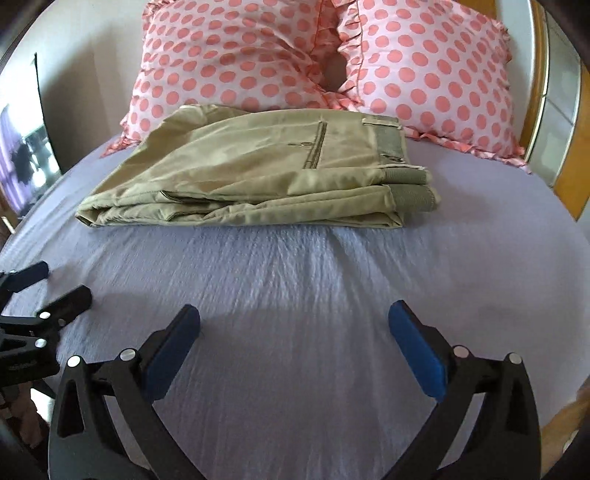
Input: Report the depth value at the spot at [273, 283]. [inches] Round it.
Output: 5 in
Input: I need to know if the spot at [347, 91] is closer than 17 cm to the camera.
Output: no
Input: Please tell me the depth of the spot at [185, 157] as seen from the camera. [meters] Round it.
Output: 0.23 m
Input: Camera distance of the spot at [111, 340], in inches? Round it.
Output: 4 in
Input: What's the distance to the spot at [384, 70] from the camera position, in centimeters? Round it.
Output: 28 cm
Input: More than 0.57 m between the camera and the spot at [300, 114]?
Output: no
